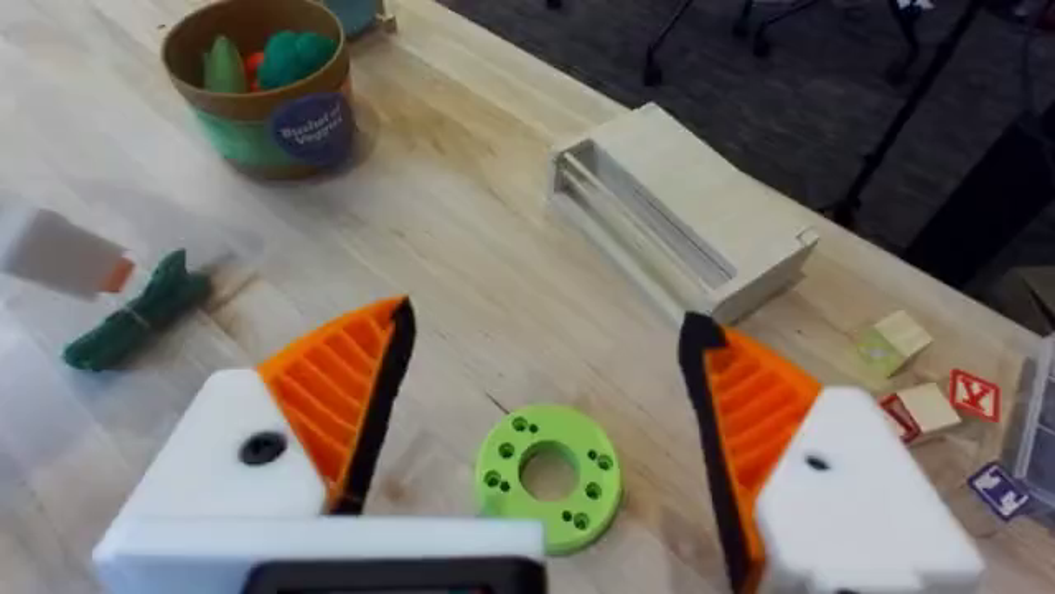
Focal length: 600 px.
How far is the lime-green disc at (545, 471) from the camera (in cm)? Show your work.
True size: about 8.8 cm
Edges: (487, 436), (614, 513)
Size in the image = sqrt((614 - 487)^2 + (513 - 436)^2) = 149 px
Depth = focal length * true size / size in the image = 600 * 8.8 / 149 = 35.4 cm
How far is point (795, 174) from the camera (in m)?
1.800
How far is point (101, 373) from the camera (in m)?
0.409
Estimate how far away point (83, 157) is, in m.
0.526
